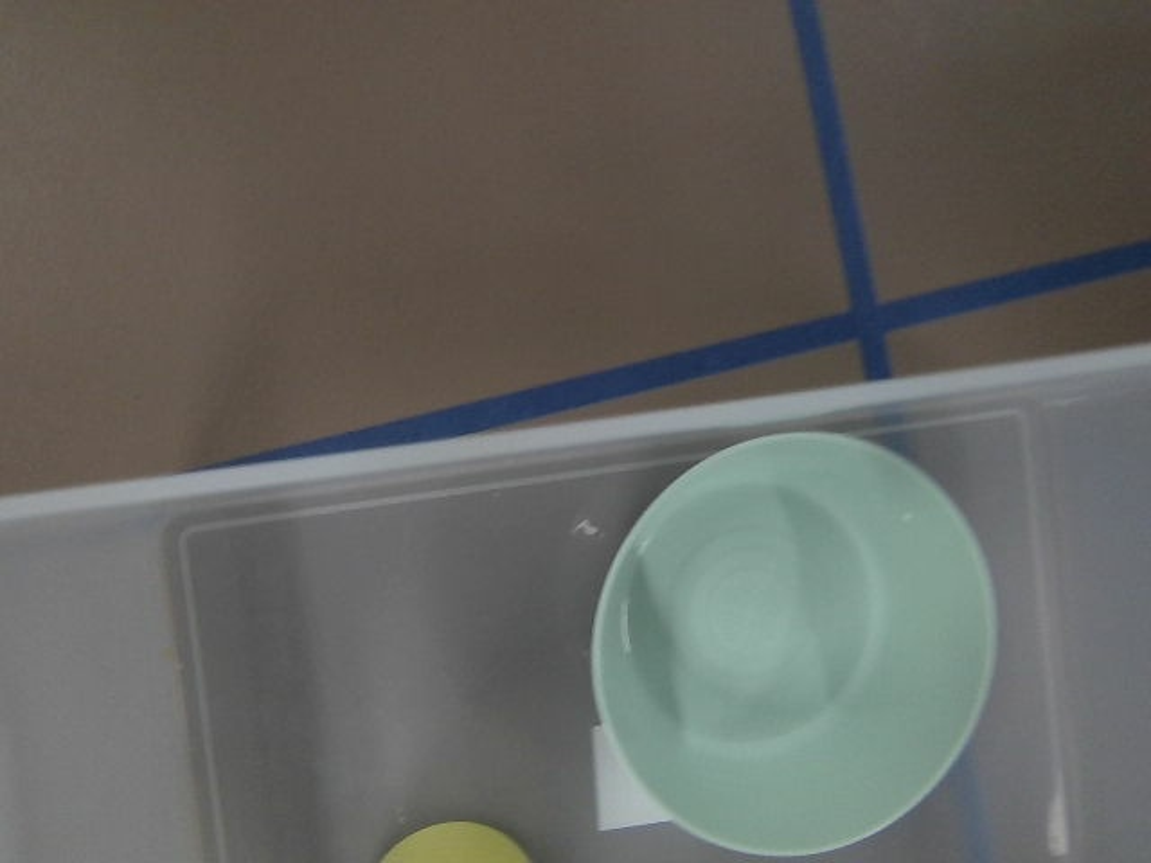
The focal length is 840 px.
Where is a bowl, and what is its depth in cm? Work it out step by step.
Location: (794, 637)
Endpoints: (654, 501), (936, 783)
Size in pixels = √((936 − 654)² + (783 − 501)²) = 399 px
Actual size ≈ 11.7 cm
Depth = focal length × actual size ÷ size in pixels = 840 × 11.7 ÷ 399 = 24.6 cm
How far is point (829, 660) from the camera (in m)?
0.274
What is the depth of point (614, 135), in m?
0.271
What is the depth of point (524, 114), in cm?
26.7
